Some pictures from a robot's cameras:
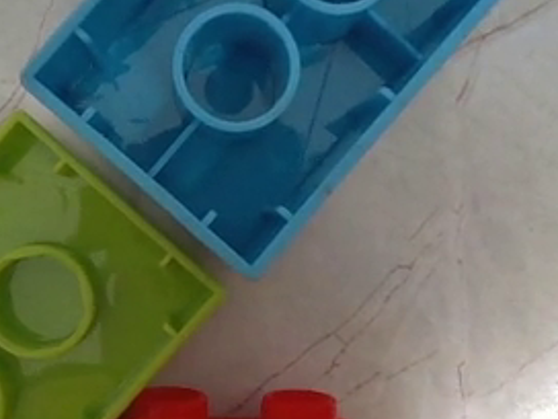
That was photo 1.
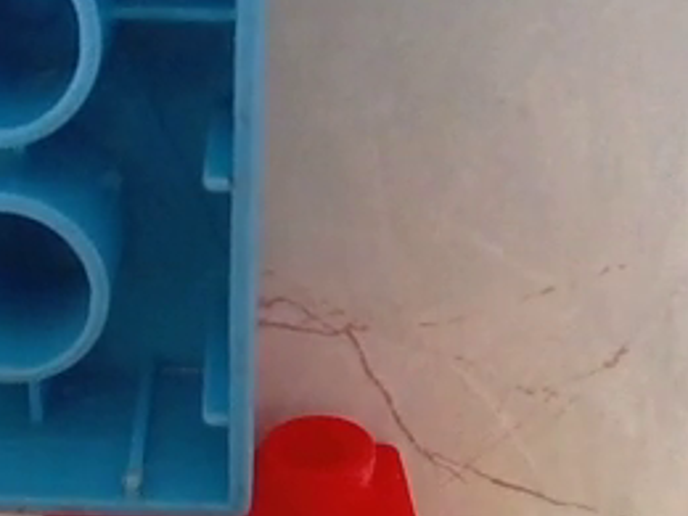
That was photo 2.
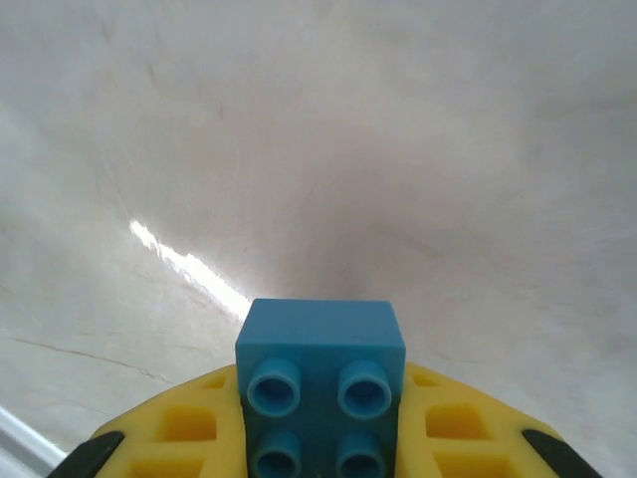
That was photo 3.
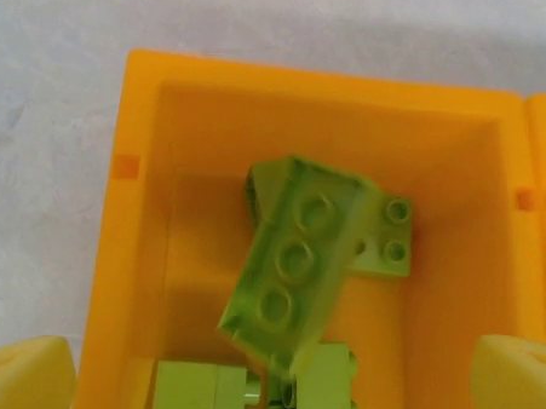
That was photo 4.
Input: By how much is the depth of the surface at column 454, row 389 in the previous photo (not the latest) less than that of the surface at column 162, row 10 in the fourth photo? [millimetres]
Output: 146mm
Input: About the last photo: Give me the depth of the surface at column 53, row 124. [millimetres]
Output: Approx. 200mm
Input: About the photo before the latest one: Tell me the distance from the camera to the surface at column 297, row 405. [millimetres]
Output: Approx. 72mm
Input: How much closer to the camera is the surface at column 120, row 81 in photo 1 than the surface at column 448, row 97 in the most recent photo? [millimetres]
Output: 39mm
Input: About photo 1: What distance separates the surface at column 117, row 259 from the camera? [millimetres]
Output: Approx. 96mm
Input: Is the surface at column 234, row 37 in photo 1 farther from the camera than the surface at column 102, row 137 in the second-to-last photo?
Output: No
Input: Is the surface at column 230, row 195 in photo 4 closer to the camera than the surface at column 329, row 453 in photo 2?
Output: No
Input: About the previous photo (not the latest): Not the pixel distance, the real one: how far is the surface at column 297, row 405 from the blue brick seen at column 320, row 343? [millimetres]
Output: Approx. 13mm
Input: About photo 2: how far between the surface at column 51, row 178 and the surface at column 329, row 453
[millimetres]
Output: Approx. 37mm
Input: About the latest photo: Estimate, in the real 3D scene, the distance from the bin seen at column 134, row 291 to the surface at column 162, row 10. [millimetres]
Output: Approx. 153mm
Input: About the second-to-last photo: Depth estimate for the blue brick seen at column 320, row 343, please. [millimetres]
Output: Approx. 71mm
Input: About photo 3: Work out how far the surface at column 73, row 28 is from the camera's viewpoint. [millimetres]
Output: Approx. 139mm
